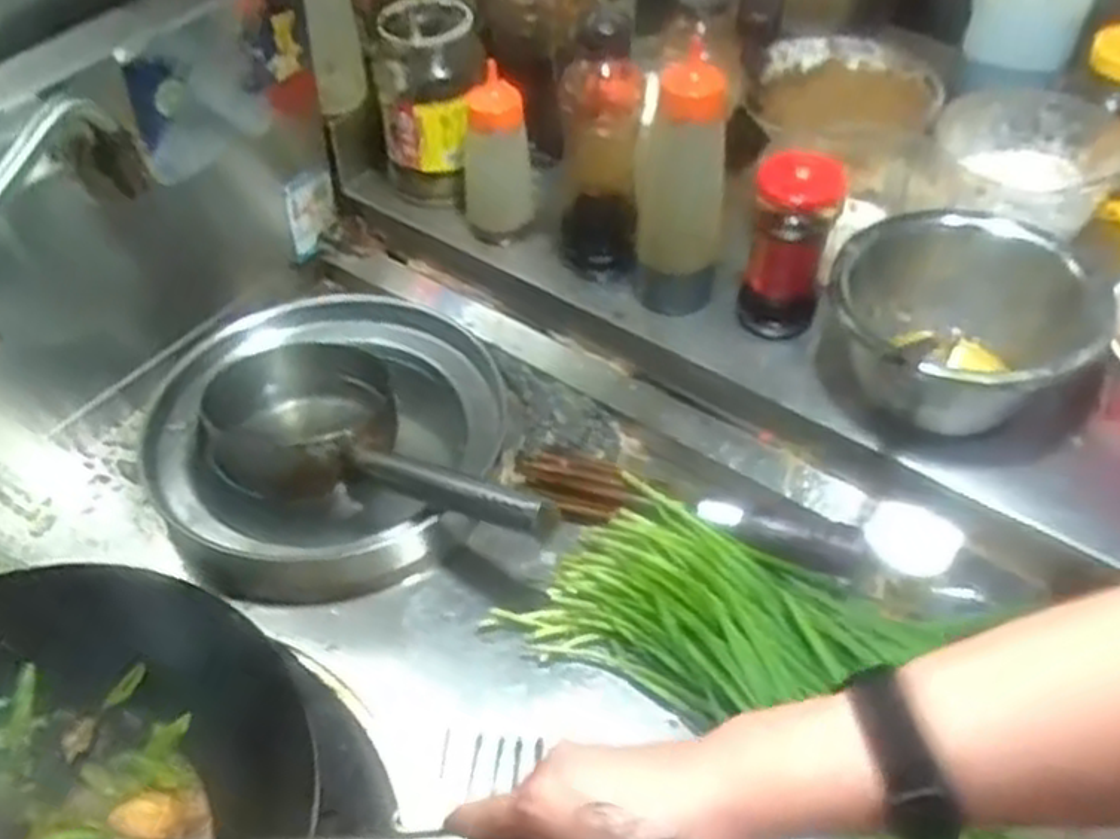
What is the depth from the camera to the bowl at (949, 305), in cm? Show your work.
Opposite edges: (832, 323), (1113, 323)
Physical size across the line of sight ≈ 21.7 cm
Size in pixels = 1113 - 832 = 281 px
Focal length ≈ 1040 px
Depth = focal length · physical size / size in pixels = 1040 · 21.7 / 281 = 80.3 cm
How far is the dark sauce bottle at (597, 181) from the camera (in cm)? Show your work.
Opposite edges: (603, 58), (600, 279)
Physical size across the line of sight ≈ 19.0 cm
Size in pixels = √((603 - 600)² + (279 - 58)²) = 221 px
Depth = focal length · physical size / size in pixels = 1040 · 19.0 / 221 = 89.4 cm
